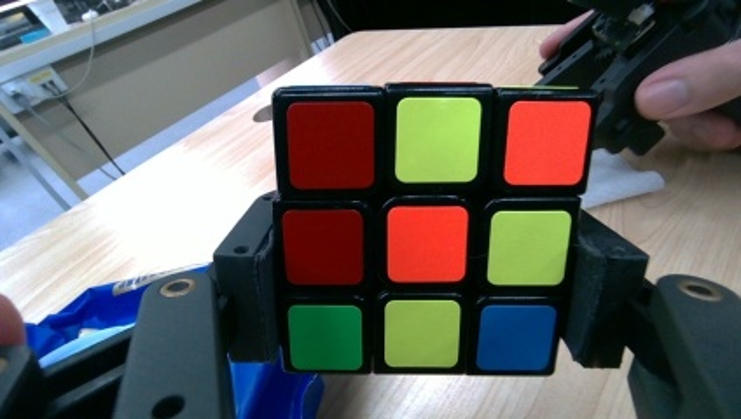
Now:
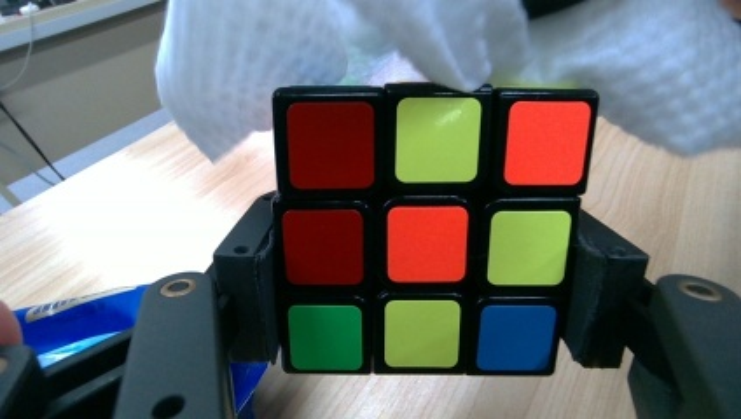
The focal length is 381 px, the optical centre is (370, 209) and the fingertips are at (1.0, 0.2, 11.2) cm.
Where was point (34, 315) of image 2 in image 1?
[119, 289]
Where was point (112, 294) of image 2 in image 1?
[182, 271]
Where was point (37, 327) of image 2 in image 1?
[122, 300]
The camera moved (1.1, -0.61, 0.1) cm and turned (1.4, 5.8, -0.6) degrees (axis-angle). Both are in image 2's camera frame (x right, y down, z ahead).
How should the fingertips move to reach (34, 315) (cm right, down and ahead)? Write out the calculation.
Same point in image 1: (119, 289)
Lens distortion: small
With the camera's turn undone = (119, 289) rotated by (-1.4, -5.8, 0.6) degrees = (57, 302)
Disparity in x = 57 - 34 = 23 px
Pixels from centre = 57 - 370 = -313 px
Depth = (focal length * move right - pixels from centre * move ahead) / disparity = (381 * 1.1 - (-313) * 0.1) / 23 = (419.1 - (-31.3)) / 23 = 450.4 / 23 = 19.6 cm
Right of the camera: about -17.5 cm
Down from the camera: about 5.5 cm
Offset = (right, down, depth) - fingertips = (-17.5, 5.5, 19.6) - (1.0, 0.2, 11.2) = (-18.5, 5.3, 8.4) cm
Between the fingers? no
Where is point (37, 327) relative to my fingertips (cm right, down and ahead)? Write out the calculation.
Same point in image 1: (122, 300)
Lens distortion: small
With the camera's turn undone = (122, 300) rotated by (-1.4, -5.8, 0.6) degrees = (60, 314)
Disparity in x = 60 - 37 = 23 px
Pixels from centre = 60 - 370 = -310 px
Depth = (focal length * move right - pixels from centre * move ahead) / disparity = (381 * 1.1 - (-310) * 0.1) / 23 = (419.1 - (-31)) / 23 = 450.1 / 23 = 19.6 cm
Right of the camera: about -17.3 cm
Down from the camera: about 6.1 cm
Offset = (right, down, depth) - fingertips = (-17.3, 6.1, 19.6) - (1.0, 0.2, 11.2) = (-18.3, 5.9, 8.4) cm
Between the fingers? no
